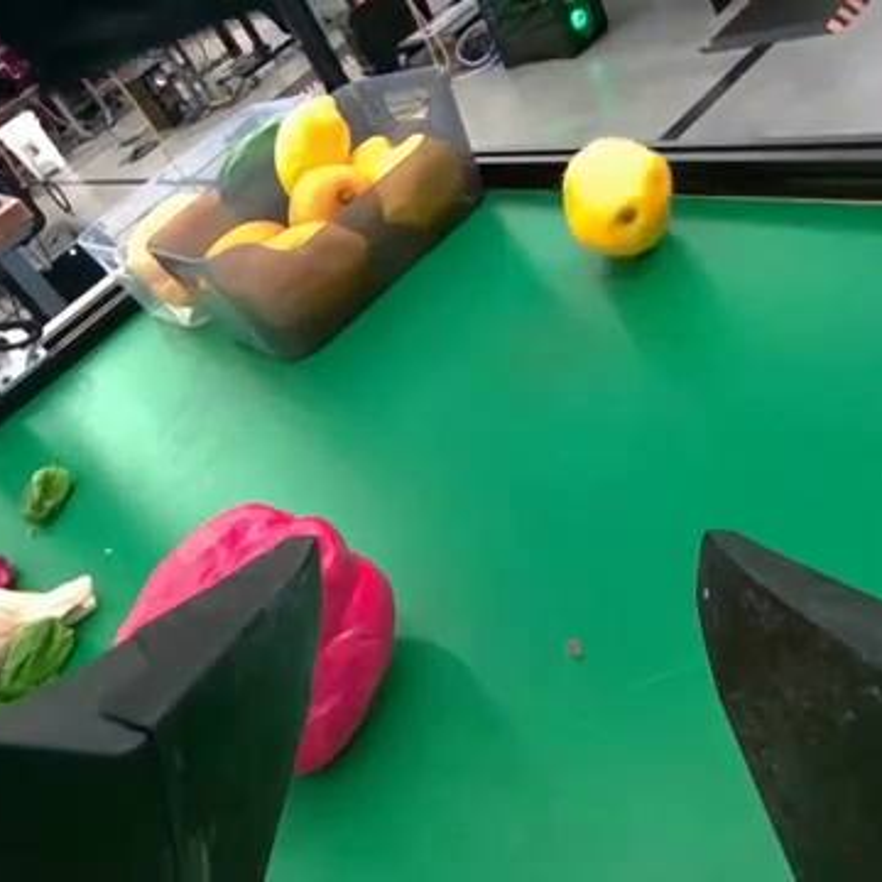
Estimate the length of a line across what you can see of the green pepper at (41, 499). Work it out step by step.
True size ≈ 3.6 cm
Edges: (29, 520), (60, 469)
Size in the image = √((60 - 29)² + (520 - 469)²) = 60 px
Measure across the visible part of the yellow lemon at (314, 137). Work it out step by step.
True size ≈ 5.0 cm
Edges: (276, 158), (343, 123)
Size in the image = √((343 - 276)² + (158 - 123)²) = 76 px
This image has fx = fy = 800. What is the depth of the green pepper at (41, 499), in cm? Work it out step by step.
Depth = focal length × true size / size in the image = 800 × 3.6 / 60 = 48.0 cm
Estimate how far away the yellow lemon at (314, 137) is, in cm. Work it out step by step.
Depth = focal length × true size / size in the image = 800 × 5.0 / 76 = 52.6 cm
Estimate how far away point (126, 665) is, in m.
0.071
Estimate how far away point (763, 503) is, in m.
0.257
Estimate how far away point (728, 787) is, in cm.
19.8
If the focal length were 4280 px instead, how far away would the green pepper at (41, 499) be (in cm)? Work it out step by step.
Depth = focal length × true size / size in the image = 4280 × 3.6 / 60 = 256.8 cm
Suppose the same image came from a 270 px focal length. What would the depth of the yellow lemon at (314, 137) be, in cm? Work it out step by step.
Depth = focal length × true size / size in the image = 270 × 5.0 / 76 = 17.8 cm
